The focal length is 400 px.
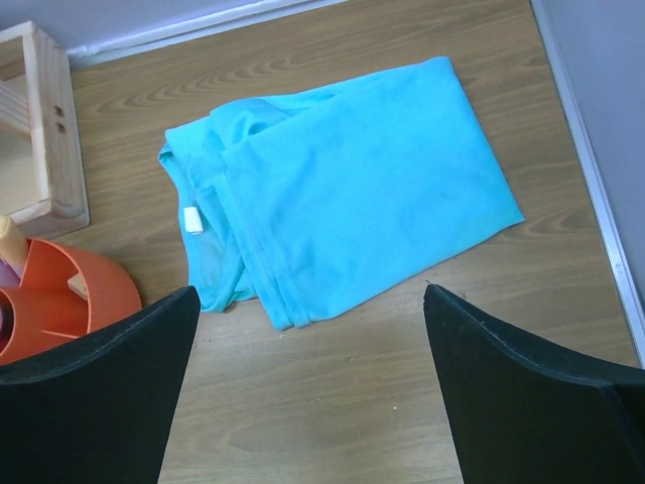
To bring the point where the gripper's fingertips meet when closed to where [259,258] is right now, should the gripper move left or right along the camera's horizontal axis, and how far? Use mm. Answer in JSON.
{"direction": "left", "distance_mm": 56}

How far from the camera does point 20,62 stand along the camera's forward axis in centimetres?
46.6

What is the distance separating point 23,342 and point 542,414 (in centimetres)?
36.1

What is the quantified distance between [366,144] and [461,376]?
1.002ft

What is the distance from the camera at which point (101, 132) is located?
0.460 m

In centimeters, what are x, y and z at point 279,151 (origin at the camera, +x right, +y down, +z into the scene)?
(-4.5, -9.1, 38.9)

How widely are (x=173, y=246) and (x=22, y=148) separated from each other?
0.238m

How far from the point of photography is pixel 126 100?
0.464 meters

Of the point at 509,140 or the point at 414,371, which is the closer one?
the point at 414,371

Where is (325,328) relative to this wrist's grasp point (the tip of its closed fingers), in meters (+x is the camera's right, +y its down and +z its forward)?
(0.006, 0.061, 0.229)

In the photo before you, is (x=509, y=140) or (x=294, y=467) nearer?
(x=294, y=467)

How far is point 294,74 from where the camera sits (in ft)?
1.432

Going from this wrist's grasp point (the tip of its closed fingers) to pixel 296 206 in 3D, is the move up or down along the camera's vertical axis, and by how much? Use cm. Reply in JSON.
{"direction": "up", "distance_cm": 5.6}

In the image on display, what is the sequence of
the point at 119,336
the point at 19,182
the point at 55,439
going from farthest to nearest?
the point at 19,182
the point at 119,336
the point at 55,439

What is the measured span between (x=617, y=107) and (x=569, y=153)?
60mm

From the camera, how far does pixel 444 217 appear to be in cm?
36.0

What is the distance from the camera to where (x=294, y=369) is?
0.375m

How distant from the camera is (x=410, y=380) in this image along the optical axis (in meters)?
0.358

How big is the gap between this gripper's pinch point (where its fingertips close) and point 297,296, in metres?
0.218

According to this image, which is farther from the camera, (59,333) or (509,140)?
(509,140)

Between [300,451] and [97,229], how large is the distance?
31.9 centimetres

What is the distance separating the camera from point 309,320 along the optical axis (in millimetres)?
365

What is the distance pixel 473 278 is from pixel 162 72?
0.417 m

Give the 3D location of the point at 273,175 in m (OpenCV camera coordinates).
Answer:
(-0.051, -0.067, 0.388)

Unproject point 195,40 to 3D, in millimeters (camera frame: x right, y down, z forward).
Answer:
(-155, -241, 466)

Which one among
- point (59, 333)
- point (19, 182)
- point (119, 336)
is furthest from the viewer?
point (19, 182)

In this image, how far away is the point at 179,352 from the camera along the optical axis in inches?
5.13
